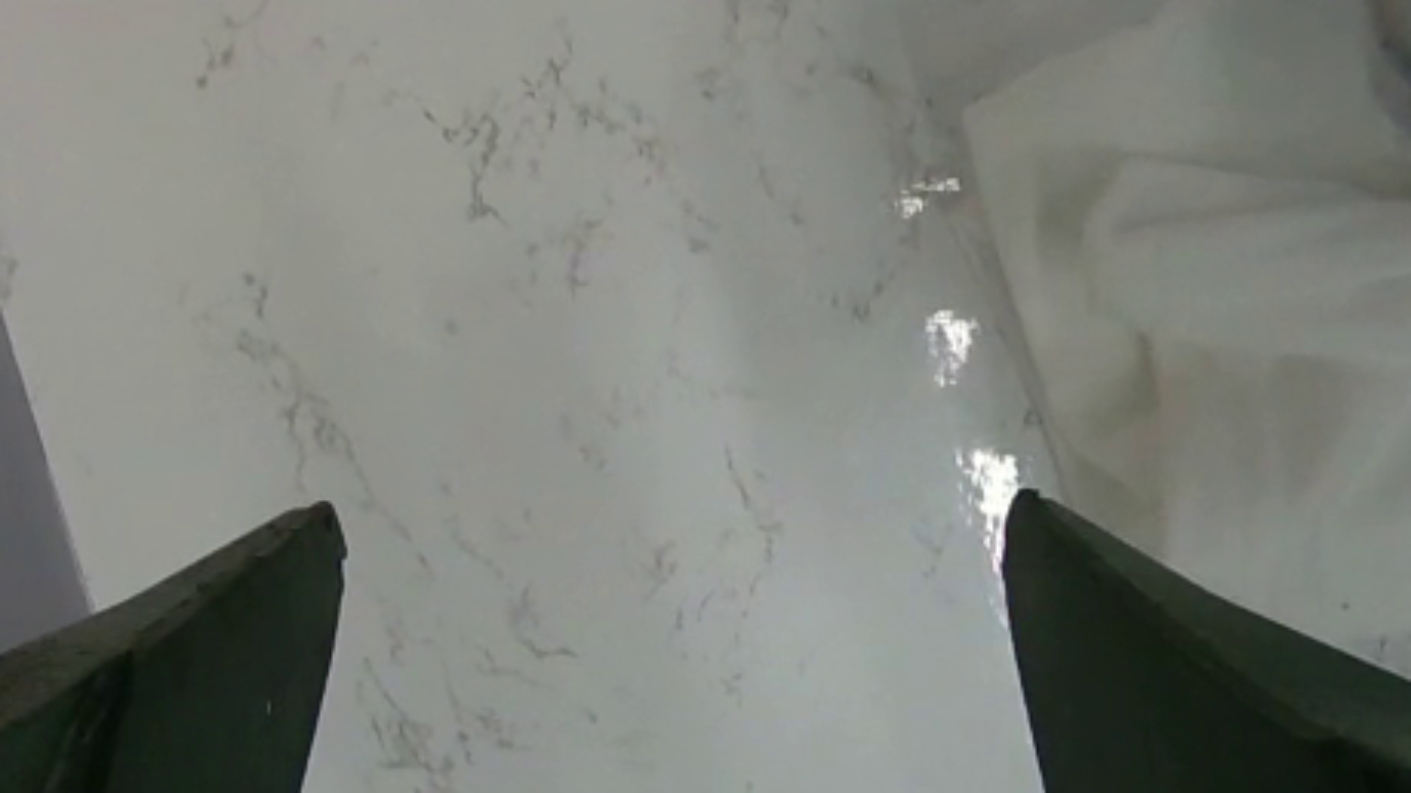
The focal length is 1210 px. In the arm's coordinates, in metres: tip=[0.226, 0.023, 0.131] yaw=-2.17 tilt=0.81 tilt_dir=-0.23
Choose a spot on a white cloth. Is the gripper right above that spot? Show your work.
White cloth: at (1295, 330)
Spot straight below the gripper: (876, 391)
Gap right in the picture ≈ 0.081 m
Gap up in the picture ≈ 0.016 m
Picture right, in the arm's axes = (cos(yaw), sin(yaw)) = (cos(-2.17), sin(-2.17)) = (-0.564, -0.826)
Picture up, in the arm's axes = (-sin(yaw), cos(yaw)) = (0.826, -0.564)
Move = gap right * picture right + gap up * picture up = 0.081 * (-0.564, -0.826) + 0.016 * (0.826, -0.564) = (-0.032, -0.076) m
New position = tip + move = (0.226, 0.023) + (-0.032, -0.076) = (0.194, -0.053) m
Distance to move = sqrt((-0.032)^2 + (-0.076)^2) = 0.082 m
Lined up (within 0.02 m)? 0.082 >= 0.02, so no
